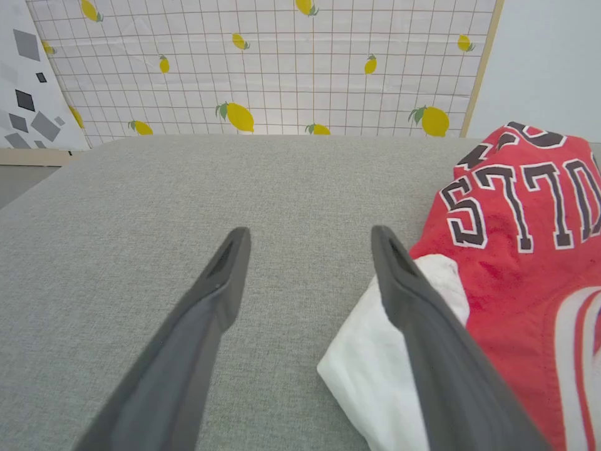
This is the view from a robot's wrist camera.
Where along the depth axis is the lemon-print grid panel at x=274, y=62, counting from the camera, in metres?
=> Around 0.822 m.
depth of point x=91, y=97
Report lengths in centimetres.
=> Around 93.7 cm.
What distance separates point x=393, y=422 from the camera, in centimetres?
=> Around 14.0 cm.
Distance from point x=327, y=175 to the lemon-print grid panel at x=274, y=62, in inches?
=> Around 25.3 in.
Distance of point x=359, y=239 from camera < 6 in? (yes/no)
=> No.
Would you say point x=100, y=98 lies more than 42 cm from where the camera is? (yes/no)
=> Yes.
